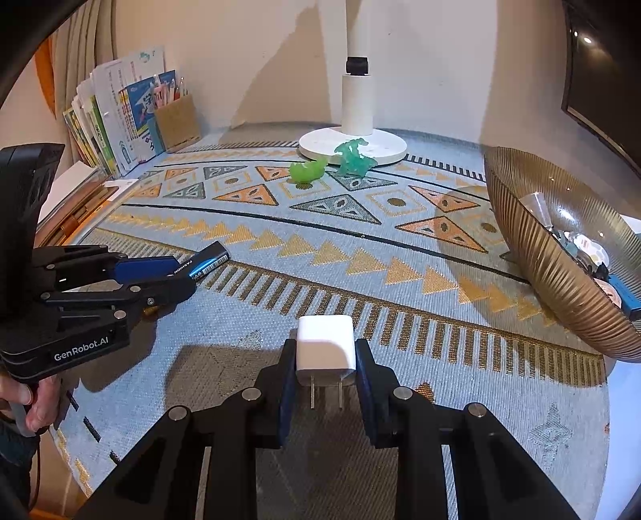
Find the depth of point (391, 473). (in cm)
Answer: 8.8 centimetres from the camera.
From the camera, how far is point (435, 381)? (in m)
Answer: Approximately 0.117 metres.
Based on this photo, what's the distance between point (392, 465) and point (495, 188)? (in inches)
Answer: roughly 7.1 inches
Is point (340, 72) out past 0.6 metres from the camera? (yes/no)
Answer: No
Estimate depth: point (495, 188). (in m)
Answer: About 0.131 metres from the camera.
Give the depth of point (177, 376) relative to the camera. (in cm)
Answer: It's 12.2 centimetres away.
